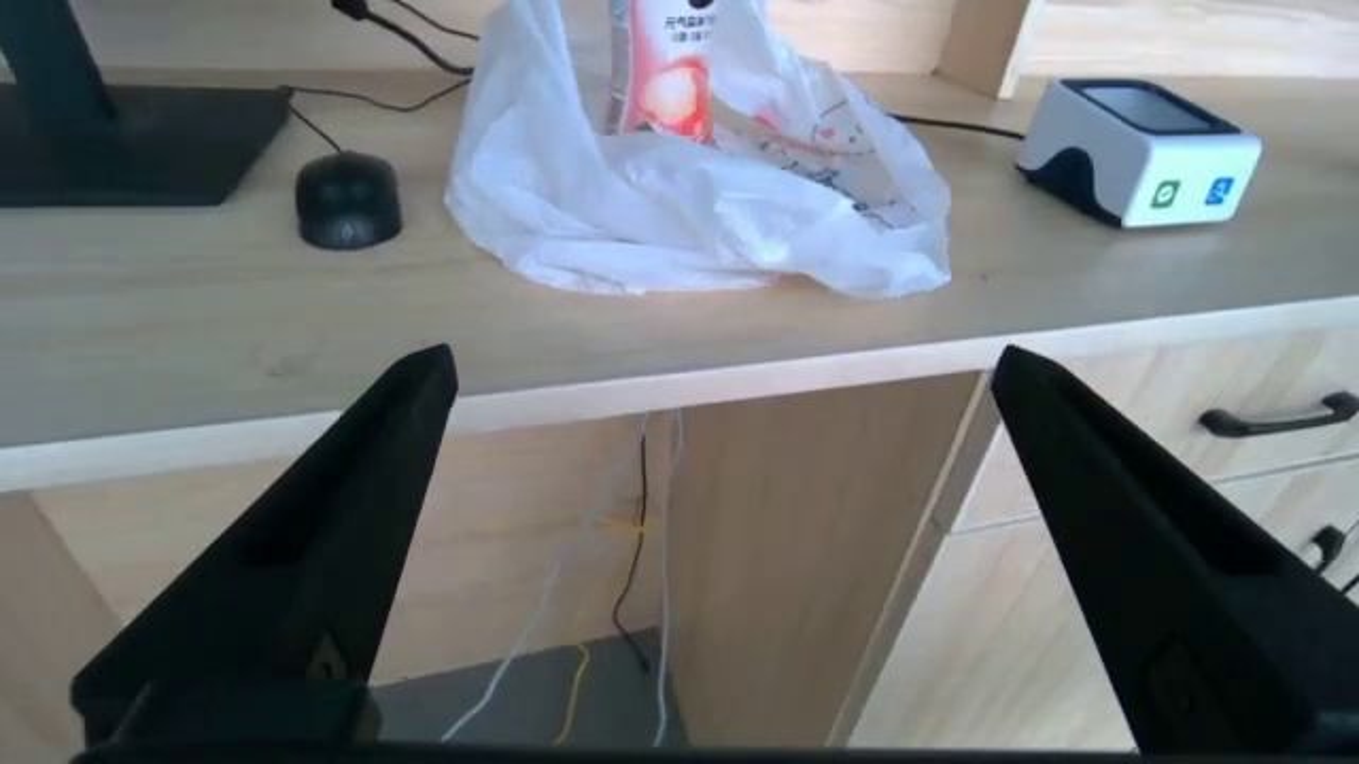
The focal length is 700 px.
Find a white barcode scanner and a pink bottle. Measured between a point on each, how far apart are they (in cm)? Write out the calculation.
White barcode scanner: pixel (1130, 151), depth ≈ 44.5 cm
Pink bottle: pixel (676, 35), depth ≈ 37.5 cm
Difference in the image plane ≈ 29.2 cm
Depth difference = 44.5 - 37.5 = 7.0 cm
Total distance = √(difference in the image plane² + depth difference²) = √(29.2² + 7.0²) = 30.0 cm
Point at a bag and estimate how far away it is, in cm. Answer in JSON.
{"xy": [633, 213], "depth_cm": 32.8}
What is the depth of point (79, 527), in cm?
82.4
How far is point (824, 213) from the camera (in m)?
0.297
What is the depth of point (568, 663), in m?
1.179
